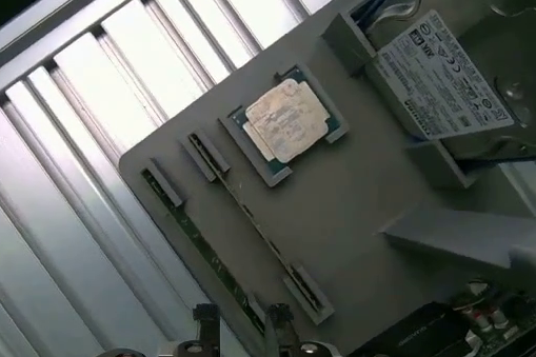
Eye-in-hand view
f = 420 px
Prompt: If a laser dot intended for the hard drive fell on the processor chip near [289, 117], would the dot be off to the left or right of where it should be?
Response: Left.

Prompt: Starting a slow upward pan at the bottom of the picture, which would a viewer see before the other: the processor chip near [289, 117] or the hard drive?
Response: The processor chip.

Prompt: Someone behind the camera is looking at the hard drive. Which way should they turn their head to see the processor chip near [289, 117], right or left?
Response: Left.

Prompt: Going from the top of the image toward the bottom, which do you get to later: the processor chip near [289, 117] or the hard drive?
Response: The processor chip.

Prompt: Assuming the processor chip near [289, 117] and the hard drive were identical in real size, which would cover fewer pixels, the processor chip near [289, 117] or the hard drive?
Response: The processor chip.

